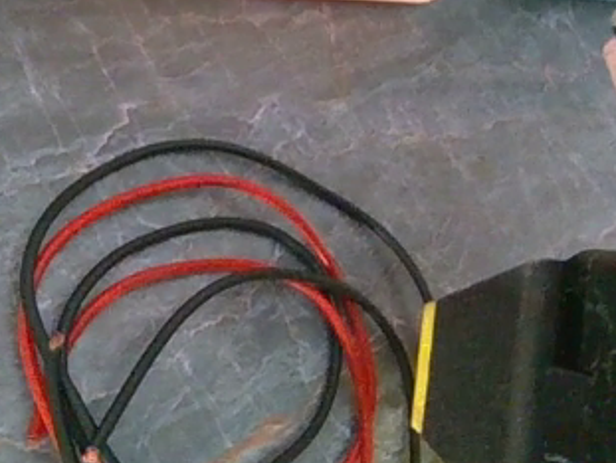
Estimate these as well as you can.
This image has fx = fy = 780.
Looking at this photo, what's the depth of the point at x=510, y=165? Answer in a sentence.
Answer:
The depth of the point at x=510, y=165 is 29.2 cm.
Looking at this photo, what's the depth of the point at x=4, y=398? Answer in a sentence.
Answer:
The depth of the point at x=4, y=398 is 17.9 cm.
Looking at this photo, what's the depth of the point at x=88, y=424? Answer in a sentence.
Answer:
The depth of the point at x=88, y=424 is 18.0 cm.
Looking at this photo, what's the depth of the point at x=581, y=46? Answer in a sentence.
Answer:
The depth of the point at x=581, y=46 is 34.1 cm.
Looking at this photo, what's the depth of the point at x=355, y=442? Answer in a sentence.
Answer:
The depth of the point at x=355, y=442 is 22.0 cm.
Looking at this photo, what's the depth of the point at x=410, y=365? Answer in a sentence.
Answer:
The depth of the point at x=410, y=365 is 24.0 cm.
